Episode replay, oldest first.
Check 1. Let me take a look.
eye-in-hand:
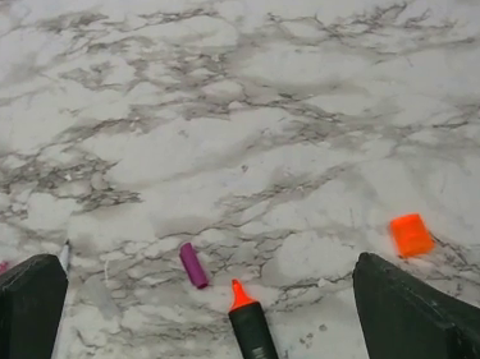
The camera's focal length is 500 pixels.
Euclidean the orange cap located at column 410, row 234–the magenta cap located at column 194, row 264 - 7 inches.
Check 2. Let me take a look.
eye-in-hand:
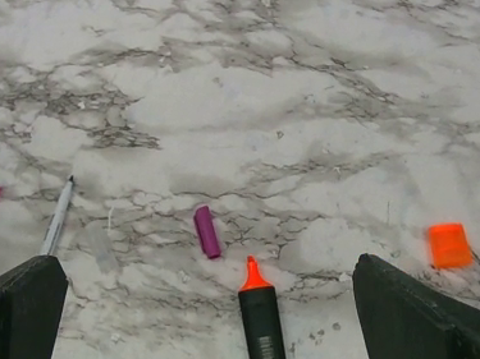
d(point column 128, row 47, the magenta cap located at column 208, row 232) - 8 inches.
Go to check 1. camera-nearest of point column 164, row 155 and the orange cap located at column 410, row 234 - The orange cap located at column 410, row 234.
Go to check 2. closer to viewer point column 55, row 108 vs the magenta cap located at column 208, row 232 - The magenta cap located at column 208, row 232.
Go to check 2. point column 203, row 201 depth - 16 inches.
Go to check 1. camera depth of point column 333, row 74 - 20 inches.
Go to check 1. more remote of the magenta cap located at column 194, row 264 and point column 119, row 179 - Point column 119, row 179.
